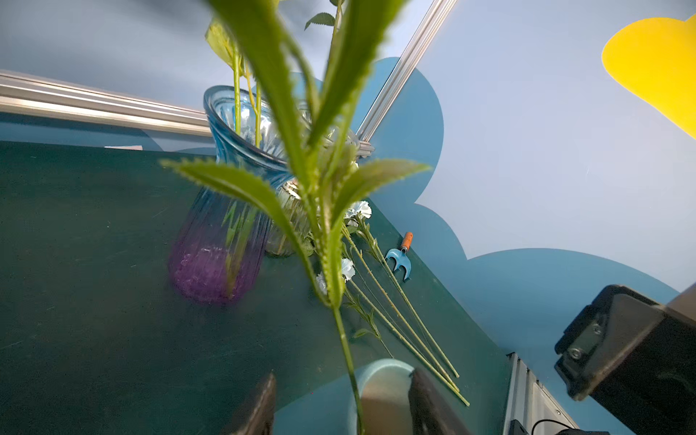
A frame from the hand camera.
Suppose you stand behind the camera facing the same way. Which shoulder, left or right, is the vase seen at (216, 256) closer to? Answer: left
Which half of a non-mirrored copy of this photo contains the vase, right or left? Answer: left
